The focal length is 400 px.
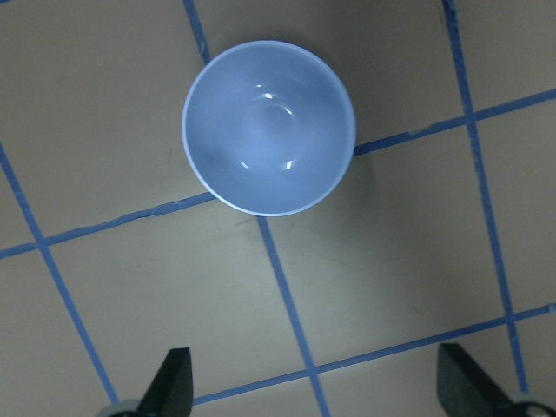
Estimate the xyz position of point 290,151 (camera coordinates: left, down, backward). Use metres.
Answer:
(-0.011, -0.060, -0.415)

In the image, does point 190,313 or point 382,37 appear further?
point 190,313

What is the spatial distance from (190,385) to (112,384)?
406 millimetres

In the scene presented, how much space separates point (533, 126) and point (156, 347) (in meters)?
0.48

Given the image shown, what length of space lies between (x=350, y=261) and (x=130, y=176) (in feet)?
0.84

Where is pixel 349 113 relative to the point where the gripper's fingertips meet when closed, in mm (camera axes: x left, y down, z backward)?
(-48, -141, -188)

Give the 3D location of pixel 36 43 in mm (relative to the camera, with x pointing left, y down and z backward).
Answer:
(241, -165, -395)

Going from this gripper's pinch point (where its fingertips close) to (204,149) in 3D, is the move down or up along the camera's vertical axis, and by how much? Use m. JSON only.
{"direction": "up", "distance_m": 0.113}

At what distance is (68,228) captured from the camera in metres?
0.44

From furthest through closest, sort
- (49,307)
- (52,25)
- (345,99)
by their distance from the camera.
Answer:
1. (49,307)
2. (52,25)
3. (345,99)

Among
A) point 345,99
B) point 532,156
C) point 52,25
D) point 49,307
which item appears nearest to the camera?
point 345,99

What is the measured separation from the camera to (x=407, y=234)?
44.6 centimetres

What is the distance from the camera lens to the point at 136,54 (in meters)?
0.40

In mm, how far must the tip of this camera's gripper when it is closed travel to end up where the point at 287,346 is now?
332

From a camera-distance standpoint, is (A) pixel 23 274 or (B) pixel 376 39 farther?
(A) pixel 23 274

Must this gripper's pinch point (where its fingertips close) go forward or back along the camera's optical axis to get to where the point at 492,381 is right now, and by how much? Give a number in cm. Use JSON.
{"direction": "back", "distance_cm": 4.3}

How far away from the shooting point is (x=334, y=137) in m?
0.38

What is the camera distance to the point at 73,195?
0.43 metres

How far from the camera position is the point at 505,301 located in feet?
1.53

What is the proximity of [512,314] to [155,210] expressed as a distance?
425 mm

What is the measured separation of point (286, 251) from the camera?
45.0 cm

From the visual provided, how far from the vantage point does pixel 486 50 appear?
1.323ft

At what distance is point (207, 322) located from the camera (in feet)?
1.53

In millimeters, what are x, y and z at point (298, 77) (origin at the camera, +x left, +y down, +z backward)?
(-17, -122, -370)

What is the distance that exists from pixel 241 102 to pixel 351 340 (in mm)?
298

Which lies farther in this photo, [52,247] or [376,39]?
[52,247]

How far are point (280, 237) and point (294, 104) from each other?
0.470ft
